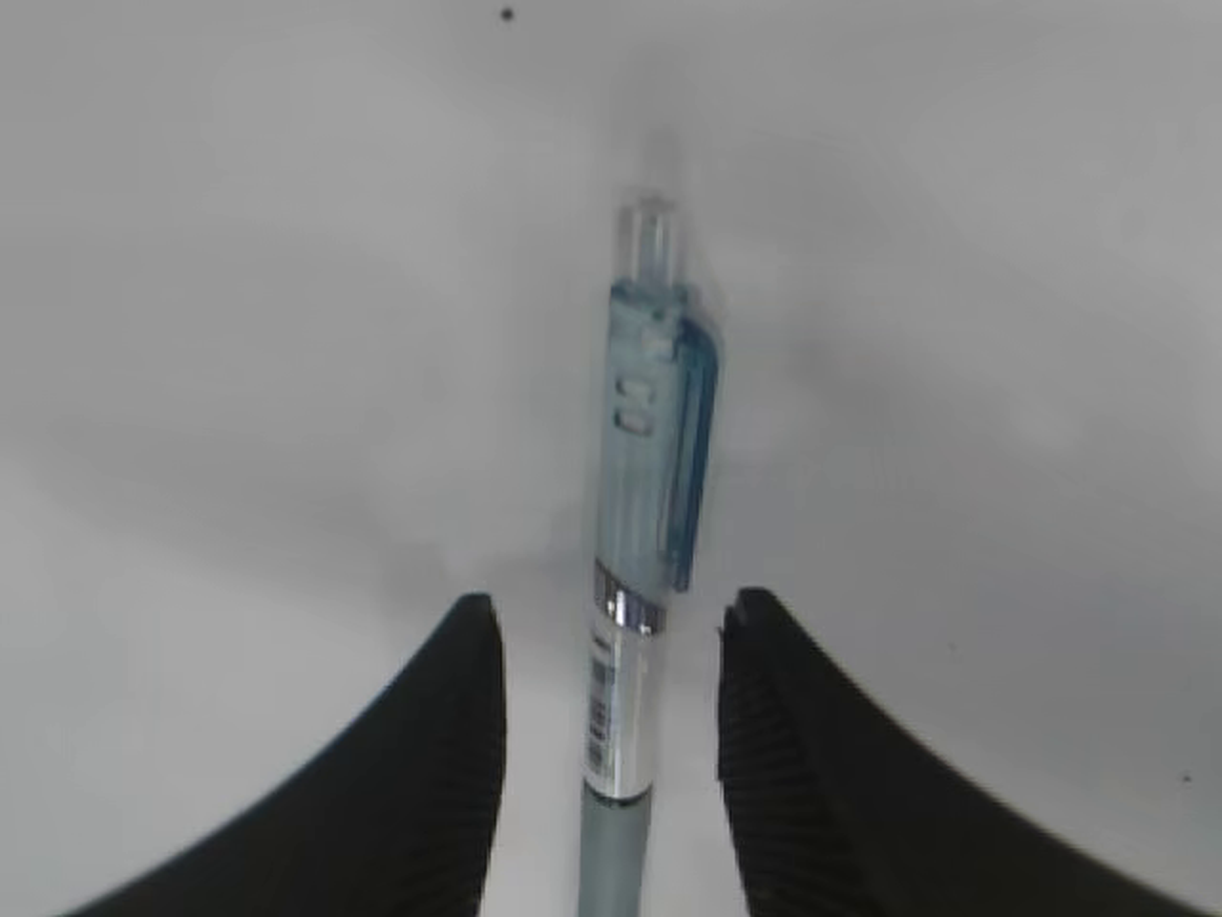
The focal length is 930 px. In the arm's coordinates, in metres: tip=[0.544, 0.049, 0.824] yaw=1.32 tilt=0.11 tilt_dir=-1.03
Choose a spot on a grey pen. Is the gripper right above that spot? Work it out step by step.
Grey pen: pixel (659, 386)
Spot straight below the gripper: (613, 530)
Error right in the picture ≈ 0.006 m
Error up in the picture ≈ 0.023 m
Picture right, in the arm's axes = (cos(yaw), sin(yaw)) = (cos(1.32), sin(1.32)) = (0.248, 0.969)
Picture up, in the arm's axes = (-sin(yaw), cos(yaw)) = (-0.969, 0.248)
Move = error right × picture right + error up × picture up = 0.006 × (0.248, 0.969) + 0.023 × (-0.969, 0.248) = (-0.021, 0.012) m
New position = tip + move = (0.544, 0.049) + (-0.021, 0.012) = (0.523, 0.061) m
Distance to move = √((-0.021)² + 0.012²) = 0.024 m
Lined up (within 0.02 m)? 0.024 ≥ 0.02, so no
